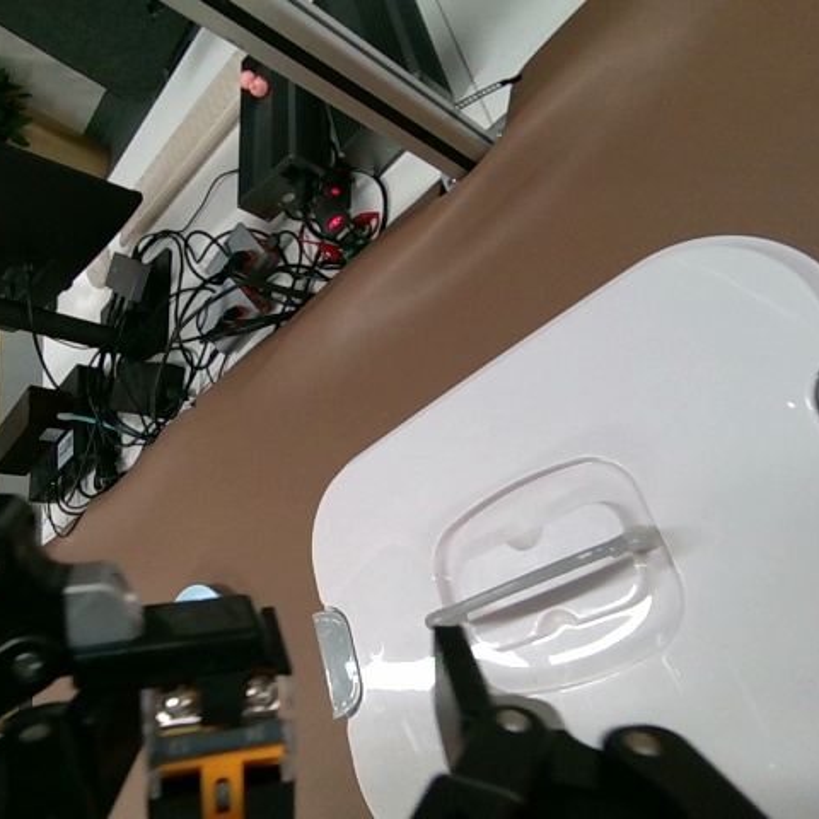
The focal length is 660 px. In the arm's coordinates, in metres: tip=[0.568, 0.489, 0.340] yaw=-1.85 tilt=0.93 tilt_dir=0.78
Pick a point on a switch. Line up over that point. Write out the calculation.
Switch: at (214, 758)
Spot straight below the gripper: (293, 652)
Gap right in the image ≈ 0.008 m (measured parallel to the ground, though from here the point appears left of the landing spot)
Gap up in the image ≈ -0.020 m
Image right, in the arm's axes = (cos(yaw), sin(yaw)) = (cos(-1.85), sin(-1.85)) = (-0.276, -0.961)
Image up, in the arm's axes = (-sin(yaw), cos(yaw)) = (0.961, -0.276)
Move = gap right · image right + gap up · image up = 0.008 · (-0.276, -0.961) + (-0.020) · (0.961, -0.276) = (-0.021, -0.002) m
Target = tip + move = (0.568, 0.489) + (-0.021, -0.002) = (0.547, 0.487) m
Distance to move = √((-0.021)² + (-0.002)²) = 0.021 m
Lined up to begin with (within 0.02 m)? 0.021 ≥ 0.02, so no
